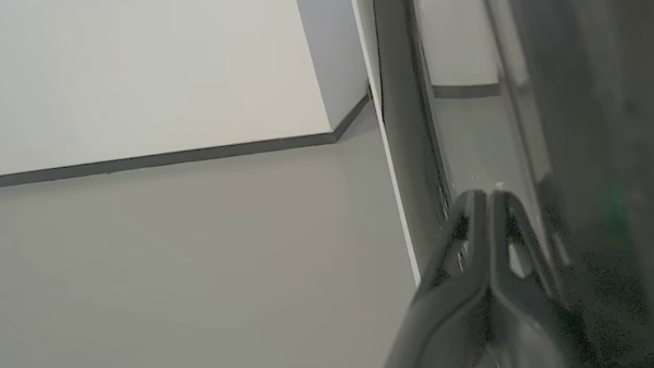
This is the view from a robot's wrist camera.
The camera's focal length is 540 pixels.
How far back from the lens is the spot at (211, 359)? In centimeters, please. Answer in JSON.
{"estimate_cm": 91.1}

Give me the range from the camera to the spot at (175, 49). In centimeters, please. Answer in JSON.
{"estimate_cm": 161.7}

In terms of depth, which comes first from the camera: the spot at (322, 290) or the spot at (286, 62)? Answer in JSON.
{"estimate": "spot at (322, 290)"}

